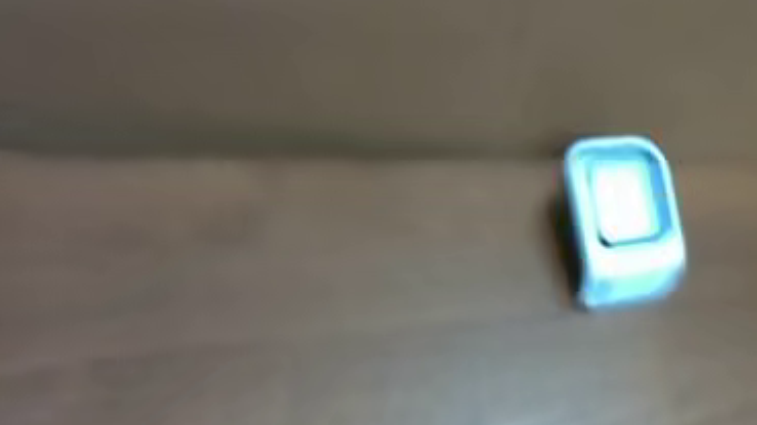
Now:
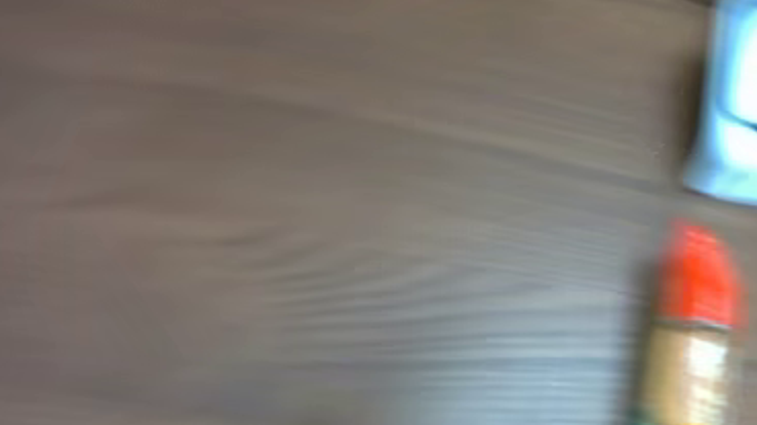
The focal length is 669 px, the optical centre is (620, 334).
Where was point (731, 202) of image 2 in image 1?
[614, 308]
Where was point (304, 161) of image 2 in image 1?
[247, 386]
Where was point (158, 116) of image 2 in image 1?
[107, 387]
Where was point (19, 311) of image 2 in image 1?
out of view
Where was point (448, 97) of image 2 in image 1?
[355, 296]
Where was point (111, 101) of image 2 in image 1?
[62, 388]
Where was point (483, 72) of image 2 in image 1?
[379, 267]
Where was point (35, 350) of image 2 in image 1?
out of view
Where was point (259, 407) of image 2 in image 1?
out of view
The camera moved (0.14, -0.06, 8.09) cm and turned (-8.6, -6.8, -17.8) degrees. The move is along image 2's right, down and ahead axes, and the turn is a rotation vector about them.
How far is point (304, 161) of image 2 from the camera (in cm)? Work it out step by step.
Match in image 1: (247, 386)
Lens distortion: small
Corrected for the turn = (247, 386) rotated by (8.6, 6.8, 17.8) degrees = (357, 187)
Parallax in x = 357 − 304 = 53 px
Pixels from centre = 357 − 620 = -263 px
Depth = (focal length × move right − pixels from centre × move ahead) / parallax = (669 × 0.14 − (-263) × 8.09) / 53 = (93.66 − (-2127.67)) / 53 = 2221.33 / 53 = 41.9 cm
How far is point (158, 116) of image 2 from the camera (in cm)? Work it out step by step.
Match in image 1: (107, 387)
Lens distortion: small
Corrected for the turn = (107, 387) rotated by (8.6, 6.8, 17.8) degrees = (238, 150)
Parallax in x = 238 − 158 = 80 px
Pixels from centre = 238 − 620 = -382 px
Depth = (focal length × move right − pixels from centre × move ahead) / parallax = (669 × 0.14 − (-382) × 8.09) / 80 = (93.66 − (-3090.38)) / 80 = 3184.04 / 80 = 39.8 cm
